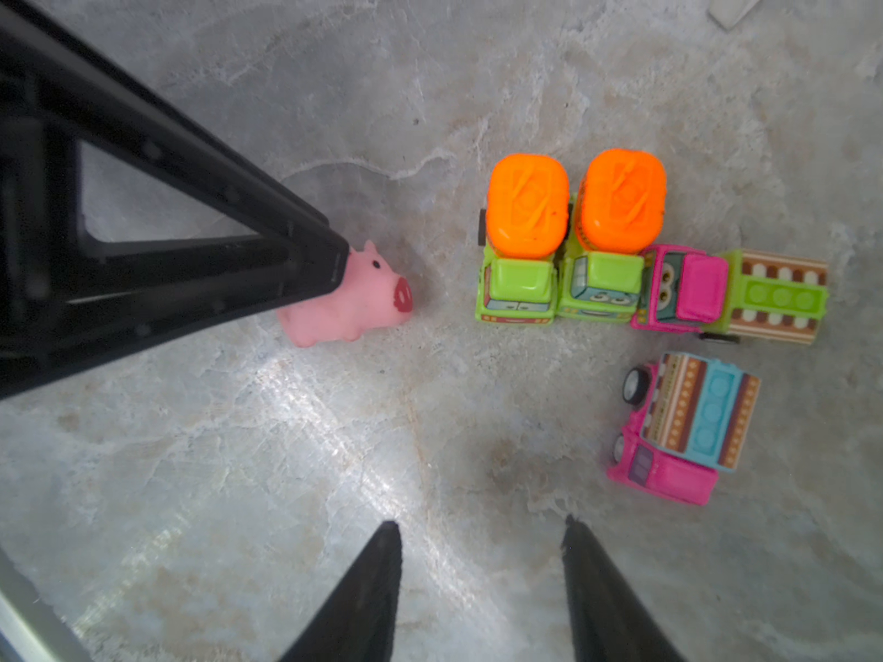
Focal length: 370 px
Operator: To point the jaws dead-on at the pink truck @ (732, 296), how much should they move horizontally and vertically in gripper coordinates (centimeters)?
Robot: Go 7.9 cm right and 4.5 cm up.
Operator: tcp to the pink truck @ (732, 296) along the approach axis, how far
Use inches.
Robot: Around 1.7 in forward.
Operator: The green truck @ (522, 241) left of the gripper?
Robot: No.
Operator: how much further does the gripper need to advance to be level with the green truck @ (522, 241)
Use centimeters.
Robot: Something like 5.1 cm.
